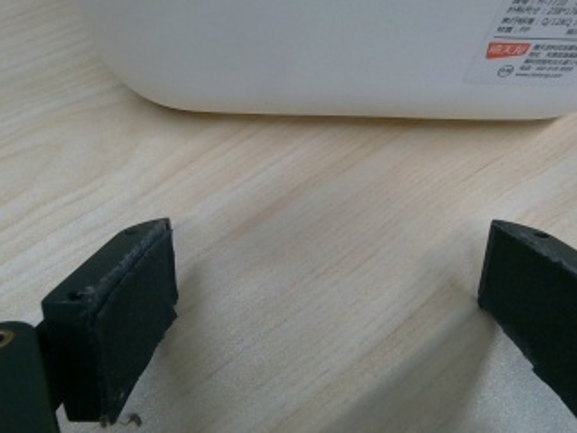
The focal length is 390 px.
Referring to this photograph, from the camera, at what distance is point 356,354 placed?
0.105 meters

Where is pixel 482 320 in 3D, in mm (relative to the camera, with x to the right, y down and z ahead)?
(51, 27, 102)

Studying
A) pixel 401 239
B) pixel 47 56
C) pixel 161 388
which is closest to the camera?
pixel 161 388

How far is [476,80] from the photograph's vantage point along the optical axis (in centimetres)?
11.6

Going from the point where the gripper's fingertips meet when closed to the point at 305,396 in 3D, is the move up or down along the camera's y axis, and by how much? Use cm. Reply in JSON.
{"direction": "down", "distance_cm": 3.9}

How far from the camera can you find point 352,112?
0.128 metres

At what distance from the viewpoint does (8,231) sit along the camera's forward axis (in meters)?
0.123

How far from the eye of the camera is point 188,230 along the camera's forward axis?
122 millimetres

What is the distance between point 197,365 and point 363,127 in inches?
3.71

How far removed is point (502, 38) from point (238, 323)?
10.6 cm

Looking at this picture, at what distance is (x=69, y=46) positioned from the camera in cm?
16.1

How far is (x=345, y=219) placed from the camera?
12.3 centimetres

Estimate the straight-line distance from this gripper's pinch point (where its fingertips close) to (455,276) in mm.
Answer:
39

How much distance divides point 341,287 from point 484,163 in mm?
67

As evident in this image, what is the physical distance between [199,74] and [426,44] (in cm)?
6.6

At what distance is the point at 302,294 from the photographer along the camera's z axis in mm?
113

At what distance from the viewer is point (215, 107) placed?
0.416ft

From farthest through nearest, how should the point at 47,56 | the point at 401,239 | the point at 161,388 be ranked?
the point at 47,56, the point at 401,239, the point at 161,388

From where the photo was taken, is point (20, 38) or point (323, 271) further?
point (20, 38)

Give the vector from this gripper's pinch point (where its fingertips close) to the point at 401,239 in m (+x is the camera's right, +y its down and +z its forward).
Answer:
(0.023, -0.001, 0.006)

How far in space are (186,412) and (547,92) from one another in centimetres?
13.9

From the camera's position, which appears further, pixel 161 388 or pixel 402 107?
pixel 402 107

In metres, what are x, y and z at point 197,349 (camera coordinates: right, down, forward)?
(-0.024, 0.035, 0.104)

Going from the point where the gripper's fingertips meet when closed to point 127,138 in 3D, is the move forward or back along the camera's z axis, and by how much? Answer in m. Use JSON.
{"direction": "forward", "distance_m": 0.026}

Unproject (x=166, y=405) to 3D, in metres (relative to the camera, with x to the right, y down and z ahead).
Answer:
(-0.029, 0.045, 0.093)

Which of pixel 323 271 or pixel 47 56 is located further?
pixel 47 56

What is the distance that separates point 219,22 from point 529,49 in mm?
86
